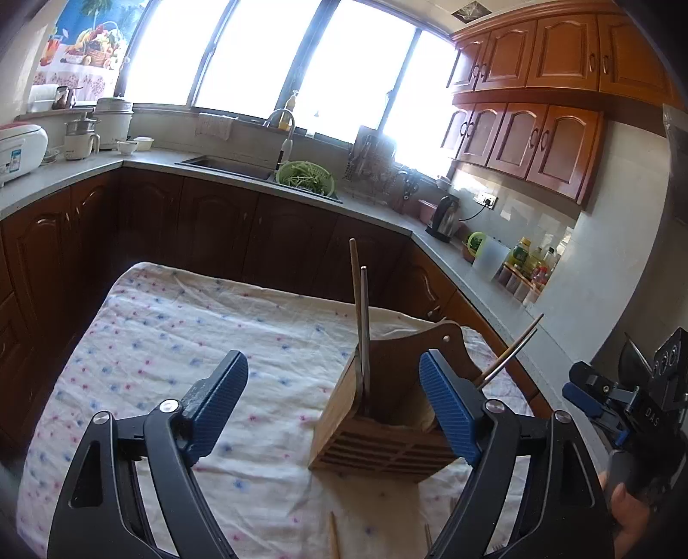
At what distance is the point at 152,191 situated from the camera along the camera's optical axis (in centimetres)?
93.3

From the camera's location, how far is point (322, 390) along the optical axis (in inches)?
12.86

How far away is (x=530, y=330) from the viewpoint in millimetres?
214

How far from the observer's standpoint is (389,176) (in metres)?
1.403

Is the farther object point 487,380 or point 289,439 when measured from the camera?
point 289,439

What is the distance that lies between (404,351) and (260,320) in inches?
10.01

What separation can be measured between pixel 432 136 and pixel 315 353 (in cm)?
181.8

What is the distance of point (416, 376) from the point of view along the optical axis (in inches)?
8.97

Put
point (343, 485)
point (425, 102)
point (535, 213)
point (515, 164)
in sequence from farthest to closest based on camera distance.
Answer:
point (425, 102)
point (535, 213)
point (515, 164)
point (343, 485)

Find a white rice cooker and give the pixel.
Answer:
(19,146)

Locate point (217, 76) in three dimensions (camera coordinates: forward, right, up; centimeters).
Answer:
(126.3, -76.3, 138.1)

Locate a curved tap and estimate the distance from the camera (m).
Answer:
(287, 146), 1.300 m

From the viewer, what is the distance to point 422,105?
1.508 m

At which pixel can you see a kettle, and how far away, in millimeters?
(445, 217), 1230 millimeters

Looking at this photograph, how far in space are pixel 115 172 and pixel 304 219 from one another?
2.994ft

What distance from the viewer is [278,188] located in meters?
1.029

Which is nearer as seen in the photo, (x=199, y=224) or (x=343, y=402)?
(x=343, y=402)

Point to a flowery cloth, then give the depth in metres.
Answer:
(172, 327), 0.322 metres

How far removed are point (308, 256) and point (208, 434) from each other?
1.149m

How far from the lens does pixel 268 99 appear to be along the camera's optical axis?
1.410 meters

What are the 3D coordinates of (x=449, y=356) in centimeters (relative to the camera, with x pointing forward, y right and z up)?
(22.0, 10.8, -6.8)

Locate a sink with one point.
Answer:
(228,166)

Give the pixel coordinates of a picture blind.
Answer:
(82, 43)
